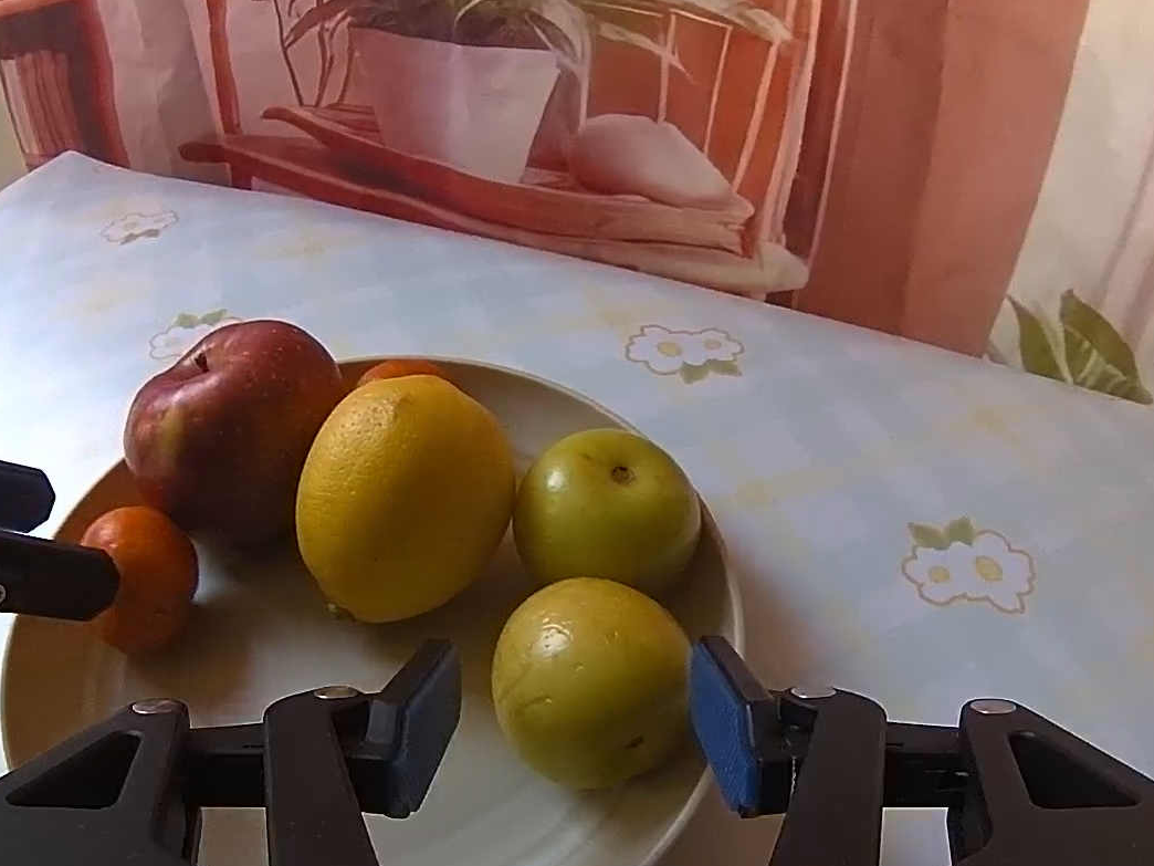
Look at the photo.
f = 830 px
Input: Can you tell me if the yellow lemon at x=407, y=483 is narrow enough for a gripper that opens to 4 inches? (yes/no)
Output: Yes.
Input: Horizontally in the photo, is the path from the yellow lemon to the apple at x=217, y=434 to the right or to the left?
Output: Left.
